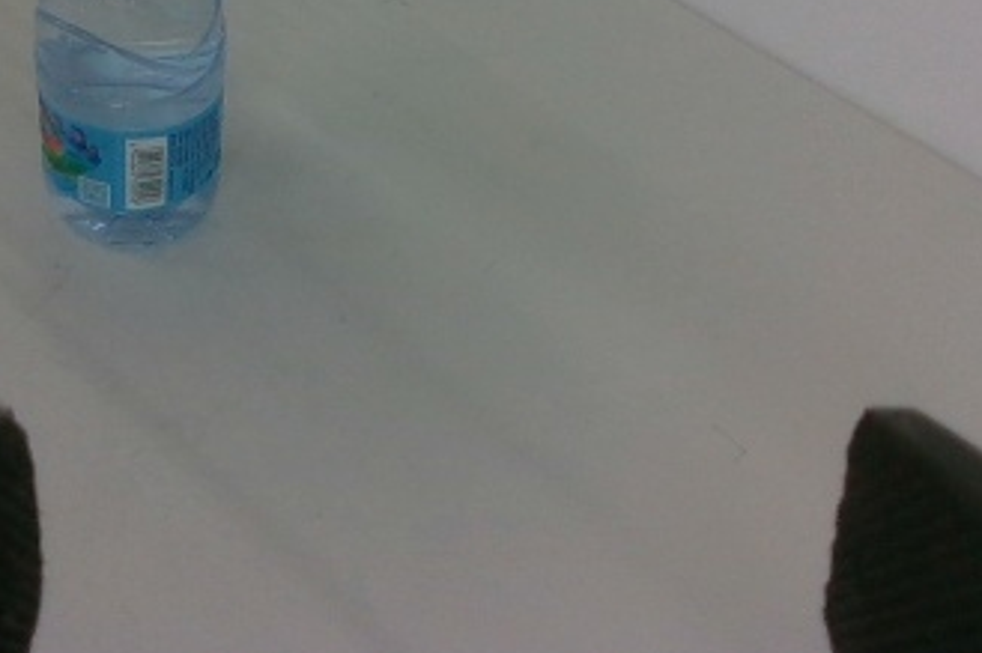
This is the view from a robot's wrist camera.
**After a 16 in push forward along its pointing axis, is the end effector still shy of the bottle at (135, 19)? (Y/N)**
N

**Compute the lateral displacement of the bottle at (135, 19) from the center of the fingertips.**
Estimate: 8.2 cm left.

